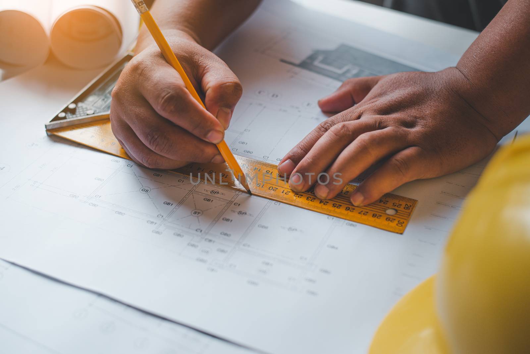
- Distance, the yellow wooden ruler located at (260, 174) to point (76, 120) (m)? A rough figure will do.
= 0.17
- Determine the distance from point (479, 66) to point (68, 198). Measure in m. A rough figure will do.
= 0.33
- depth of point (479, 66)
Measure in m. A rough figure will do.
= 0.47
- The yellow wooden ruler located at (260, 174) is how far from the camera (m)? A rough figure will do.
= 0.47
